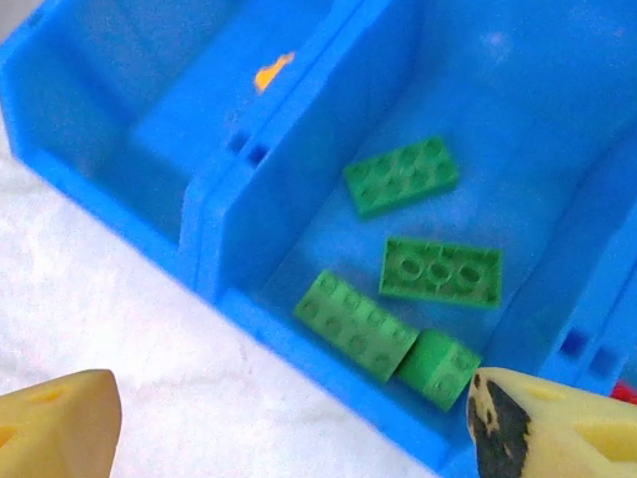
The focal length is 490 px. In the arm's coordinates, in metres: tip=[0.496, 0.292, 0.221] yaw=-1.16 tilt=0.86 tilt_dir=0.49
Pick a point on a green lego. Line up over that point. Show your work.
Green lego: at (420, 270)
Going straight down, the gripper lands at: (326, 409)
Error right in the image ≈ 0.056 m
Error up in the image ≈ 0.071 m
Image right, in the arm's axes = (cos(yaw), sin(yaw)) = (cos(-1.16), sin(-1.16)) = (0.399, -0.917)
Image up, in the arm's axes = (-sin(yaw), cos(yaw)) = (0.917, 0.399)
Move = error right * image right + error up * image up = 0.056 * (0.399, -0.917) + 0.071 * (0.917, 0.399) = (0.087, -0.023) m
Goal = tip + move = (0.496, 0.292) + (0.087, -0.023) = (0.583, 0.269) m
Length of the move = sqrt(0.087^2 + (-0.023)^2) = 0.090 m
Lined up before moving (within 0.02 m)? 0.090 >= 0.02, so no
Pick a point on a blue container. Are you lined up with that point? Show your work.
Blue container: at (483, 34)
Going straight down, the gripper lands at: (326, 409)
Error right in the image ≈ 0.103 m
Error up in the image ≈ 0.201 m
Image right, in the arm's axes = (cos(yaw), sin(yaw)) = (cos(-1.16), sin(-1.16)) = (0.399, -0.917)
Image up, in the arm's axes = (-sin(yaw), cos(yaw)) = (0.917, 0.399)
Move = error right * image right + error up * image up = 0.103 * (0.399, -0.917) + 0.201 * (0.917, 0.399) = (0.225, -0.014) m
Goal = tip + move = (0.496, 0.292) + (0.225, -0.014) = (0.721, 0.278) m
Length of the move = sqrt(0.225^2 + (-0.014)^2) = 0.225 m
Lined up (within 0.02 m)? 0.225 >= 0.02, so no
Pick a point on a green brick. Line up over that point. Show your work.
Green brick: at (334, 308)
Going straight down, the gripper lands at: (326, 409)
Error right in the image ≈ 0.008 m
Error up in the image ≈ 0.052 m
Image right, in the arm's axes = (cos(yaw), sin(yaw)) = (cos(-1.16), sin(-1.16)) = (0.399, -0.917)
Image up, in the arm's axes = (-sin(yaw), cos(yaw)) = (0.917, 0.399)
Move = error right * image right + error up * image up = 0.008 * (0.399, -0.917) + 0.052 * (0.917, 0.399) = (0.051, 0.013) m
Goal = tip + move = (0.496, 0.292) + (0.051, 0.013) = (0.547, 0.305) m
Length of the move = sqrt(0.051^2 + 0.013^2) = 0.053 m
Lined up before moving (within 0.02 m)? 0.053 >= 0.02, so no
